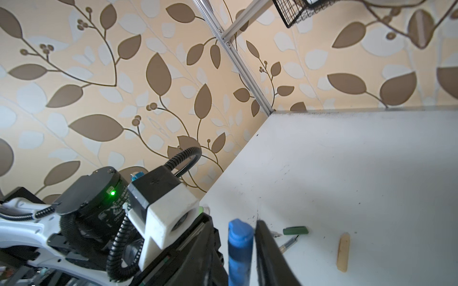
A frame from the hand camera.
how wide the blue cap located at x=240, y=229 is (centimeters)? Just about 1.3 centimeters.
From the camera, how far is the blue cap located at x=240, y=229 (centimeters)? Around 8.2 centimeters.
